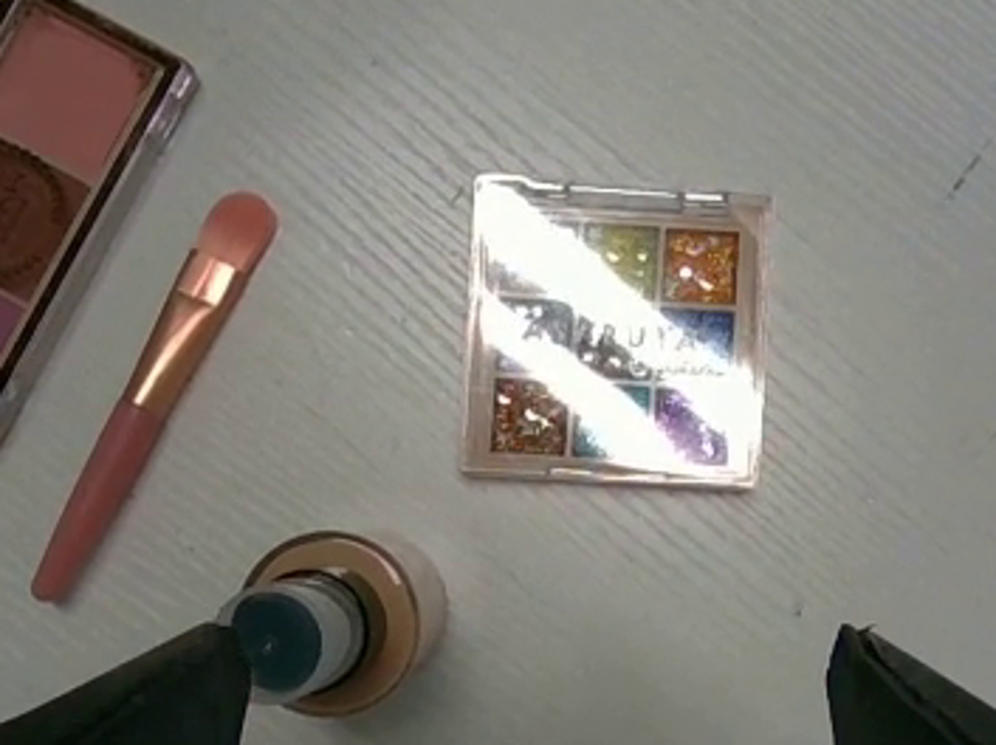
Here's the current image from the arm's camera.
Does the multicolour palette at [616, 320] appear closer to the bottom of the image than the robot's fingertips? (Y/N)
N.

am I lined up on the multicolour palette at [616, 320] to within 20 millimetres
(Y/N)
N

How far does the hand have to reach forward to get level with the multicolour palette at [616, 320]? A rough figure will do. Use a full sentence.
For the fingertips to be even with the multicolour palette at [616, 320], the arm must advance 5 inches.

